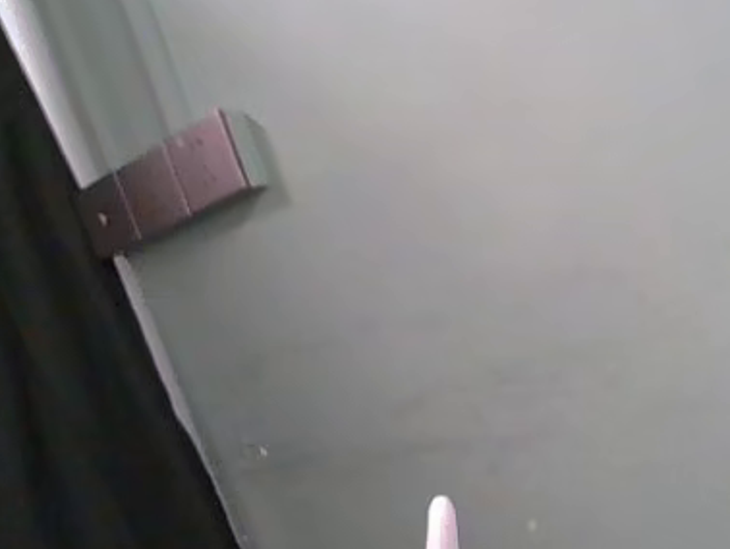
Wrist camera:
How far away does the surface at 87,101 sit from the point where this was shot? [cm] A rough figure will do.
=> about 94 centimetres
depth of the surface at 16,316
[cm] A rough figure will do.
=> about 91 centimetres
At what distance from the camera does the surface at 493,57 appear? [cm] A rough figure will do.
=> about 70 centimetres
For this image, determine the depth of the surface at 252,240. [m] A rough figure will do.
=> about 0.87 metres
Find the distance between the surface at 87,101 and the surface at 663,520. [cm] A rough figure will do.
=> about 80 centimetres
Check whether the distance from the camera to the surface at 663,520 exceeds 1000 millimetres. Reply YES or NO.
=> NO
